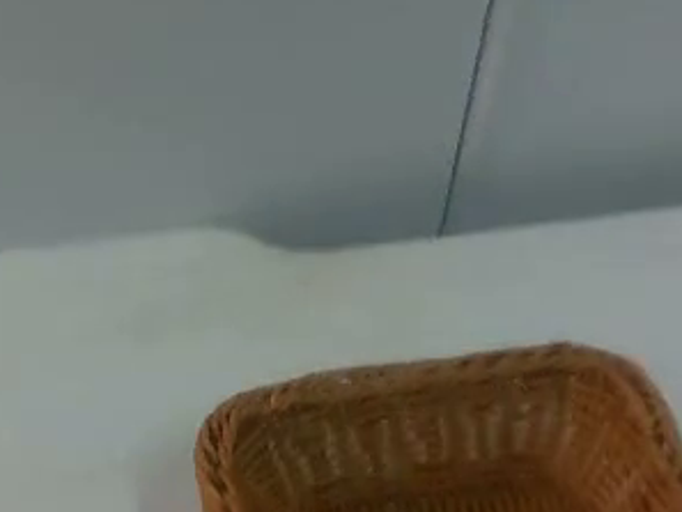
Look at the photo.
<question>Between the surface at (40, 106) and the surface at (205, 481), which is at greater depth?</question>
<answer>surface at (40, 106)</answer>
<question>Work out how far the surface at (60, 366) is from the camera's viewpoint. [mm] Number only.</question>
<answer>665</answer>
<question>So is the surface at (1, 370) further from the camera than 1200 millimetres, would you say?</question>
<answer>no</answer>
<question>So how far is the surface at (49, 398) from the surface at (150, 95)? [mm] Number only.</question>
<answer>159</answer>
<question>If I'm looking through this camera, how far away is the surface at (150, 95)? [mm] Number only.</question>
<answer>696</answer>
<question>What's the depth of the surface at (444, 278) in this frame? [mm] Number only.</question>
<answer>746</answer>
